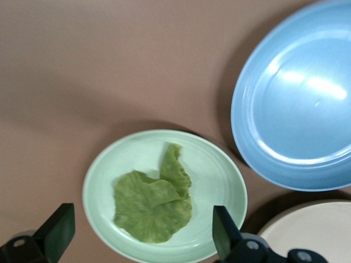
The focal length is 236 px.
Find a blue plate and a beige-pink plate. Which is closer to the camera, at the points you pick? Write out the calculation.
Blue plate: pixel (302, 101), depth ≈ 25.3 cm
Beige-pink plate: pixel (311, 228), depth ≈ 31.1 cm
Compare the depths: 25.3 < 31.1
Answer: blue plate
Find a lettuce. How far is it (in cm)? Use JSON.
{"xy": [154, 203], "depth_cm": 28.9}
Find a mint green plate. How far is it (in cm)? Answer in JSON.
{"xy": [217, 168], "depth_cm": 27.6}
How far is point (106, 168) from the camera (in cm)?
28.8
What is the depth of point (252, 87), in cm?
24.2
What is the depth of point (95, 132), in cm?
28.4
